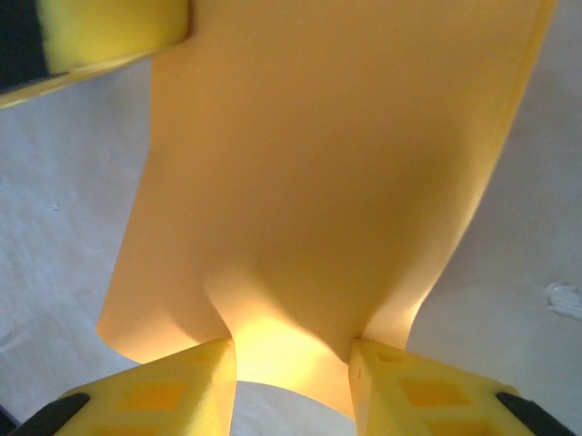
Tell me the distance between the camera and the thin orange-yellow paper sheet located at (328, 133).
(A) 84 mm
(B) 51 mm
Answer: A
Which side of the fingers is the thin orange-yellow paper sheet on, and how far over? Give it in mm. A rough figure will do.
Answer: right by 8 mm
In the wrist-mounted camera's frame, is an up or a down shift needed to point at the thin orange-yellow paper sheet?
(A) down
(B) up
Answer: B
